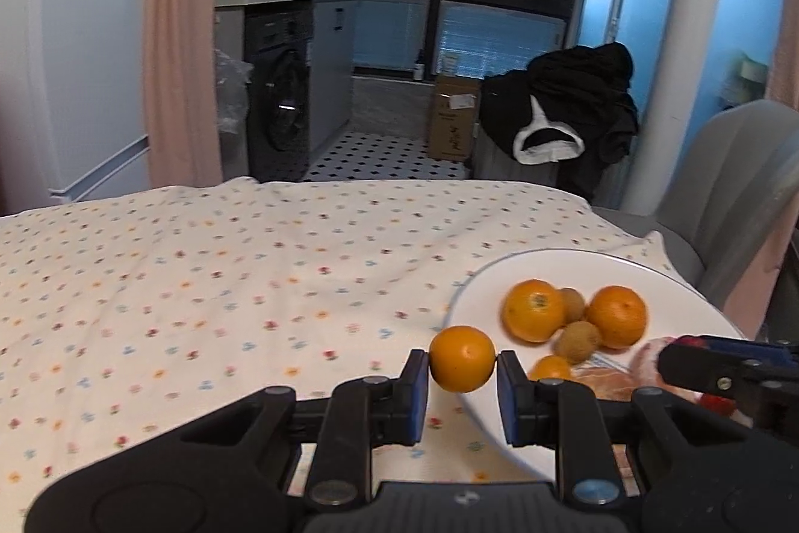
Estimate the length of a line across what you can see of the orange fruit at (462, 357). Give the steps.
Actual span ≈ 2.4 cm
Endpoints: (462, 326), (462, 392)
Apparent span = 392 − 326 = 66 px
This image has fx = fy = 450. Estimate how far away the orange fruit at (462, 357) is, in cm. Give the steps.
Depth = focal length × actual span ÷ apparent span = 450 × 2.4 ÷ 66 = 16.4 cm
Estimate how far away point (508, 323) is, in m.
0.28
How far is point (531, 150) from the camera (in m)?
1.14
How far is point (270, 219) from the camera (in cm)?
36.7
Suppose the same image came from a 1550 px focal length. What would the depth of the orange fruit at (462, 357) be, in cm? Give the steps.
Depth = focal length × actual span ÷ apparent span = 1550 × 2.4 ÷ 66 = 56.4 cm
